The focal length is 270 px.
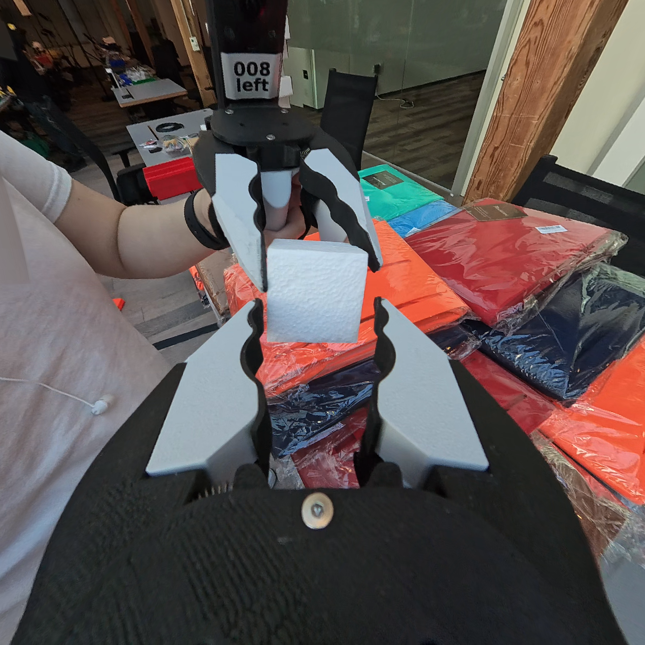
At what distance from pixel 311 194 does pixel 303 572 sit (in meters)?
0.200

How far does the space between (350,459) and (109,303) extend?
0.359 metres

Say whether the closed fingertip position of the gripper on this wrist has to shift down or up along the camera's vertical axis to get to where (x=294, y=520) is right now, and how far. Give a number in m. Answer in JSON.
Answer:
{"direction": "down", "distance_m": 0.049}

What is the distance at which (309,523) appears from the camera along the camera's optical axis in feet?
0.164

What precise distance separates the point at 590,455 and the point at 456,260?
1.172ft

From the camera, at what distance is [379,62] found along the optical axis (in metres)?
2.835

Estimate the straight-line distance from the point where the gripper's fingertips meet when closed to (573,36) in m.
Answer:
1.139

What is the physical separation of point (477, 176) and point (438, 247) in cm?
77.5

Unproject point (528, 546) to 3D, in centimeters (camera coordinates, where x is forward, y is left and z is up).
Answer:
(4.9, -3.7, -4.0)

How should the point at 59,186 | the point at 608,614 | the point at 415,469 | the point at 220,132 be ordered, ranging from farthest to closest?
the point at 59,186 > the point at 220,132 > the point at 415,469 > the point at 608,614

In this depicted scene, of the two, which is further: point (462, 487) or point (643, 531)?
point (643, 531)

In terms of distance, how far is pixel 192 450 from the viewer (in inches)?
2.53

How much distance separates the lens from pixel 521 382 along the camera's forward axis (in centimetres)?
42.2

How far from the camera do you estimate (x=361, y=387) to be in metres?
0.397

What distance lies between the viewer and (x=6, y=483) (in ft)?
0.663

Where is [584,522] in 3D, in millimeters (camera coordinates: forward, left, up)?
(338, -326, -250)

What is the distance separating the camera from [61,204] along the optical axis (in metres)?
0.298

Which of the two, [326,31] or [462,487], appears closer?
[462,487]

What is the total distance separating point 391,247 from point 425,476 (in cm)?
47.2

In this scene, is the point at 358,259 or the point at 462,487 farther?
the point at 358,259

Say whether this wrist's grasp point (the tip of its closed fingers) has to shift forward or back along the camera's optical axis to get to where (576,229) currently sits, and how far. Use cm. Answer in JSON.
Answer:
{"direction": "forward", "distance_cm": 38.1}

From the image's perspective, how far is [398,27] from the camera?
8.192 feet

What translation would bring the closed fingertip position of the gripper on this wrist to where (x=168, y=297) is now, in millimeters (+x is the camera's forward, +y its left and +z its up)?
(1858, 1145, 173)

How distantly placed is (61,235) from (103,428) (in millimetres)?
200

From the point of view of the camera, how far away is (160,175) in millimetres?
1495

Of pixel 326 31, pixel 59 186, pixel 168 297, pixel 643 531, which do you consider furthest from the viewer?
pixel 326 31

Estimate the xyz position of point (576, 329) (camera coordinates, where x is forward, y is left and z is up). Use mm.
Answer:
(442, -415, -11)
